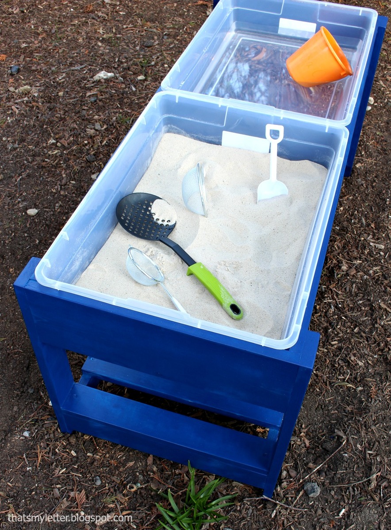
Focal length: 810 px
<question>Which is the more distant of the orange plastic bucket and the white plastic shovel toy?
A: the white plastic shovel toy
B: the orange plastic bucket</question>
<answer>B: the orange plastic bucket</answer>
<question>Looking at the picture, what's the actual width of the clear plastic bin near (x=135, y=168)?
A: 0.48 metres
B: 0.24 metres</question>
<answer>A: 0.48 metres</answer>
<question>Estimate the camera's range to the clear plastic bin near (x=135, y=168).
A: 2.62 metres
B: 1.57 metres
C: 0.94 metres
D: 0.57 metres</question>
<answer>B: 1.57 metres</answer>
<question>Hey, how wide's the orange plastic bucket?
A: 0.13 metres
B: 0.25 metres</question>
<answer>A: 0.13 metres</answer>
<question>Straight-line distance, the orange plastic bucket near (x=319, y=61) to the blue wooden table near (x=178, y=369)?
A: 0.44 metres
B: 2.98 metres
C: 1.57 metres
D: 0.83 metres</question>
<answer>D: 0.83 metres</answer>
